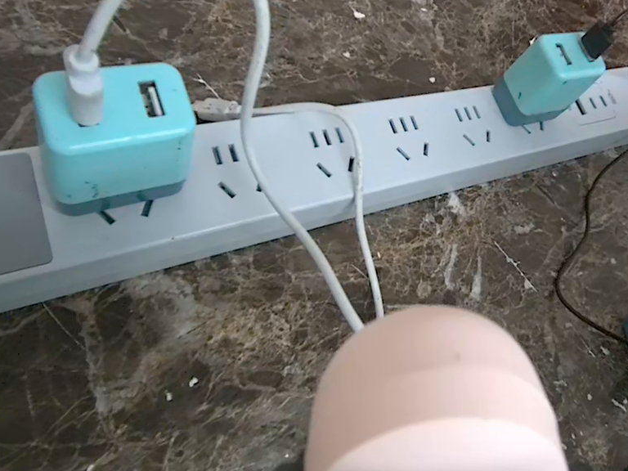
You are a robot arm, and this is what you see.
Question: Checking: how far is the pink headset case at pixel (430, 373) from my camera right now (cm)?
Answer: 8.1

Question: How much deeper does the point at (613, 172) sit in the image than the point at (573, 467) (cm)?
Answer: 25.8

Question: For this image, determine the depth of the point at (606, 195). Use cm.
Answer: 33.5

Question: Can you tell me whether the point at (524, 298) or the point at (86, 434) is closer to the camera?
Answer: point at (86, 434)

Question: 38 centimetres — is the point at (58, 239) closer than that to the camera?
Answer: Yes.

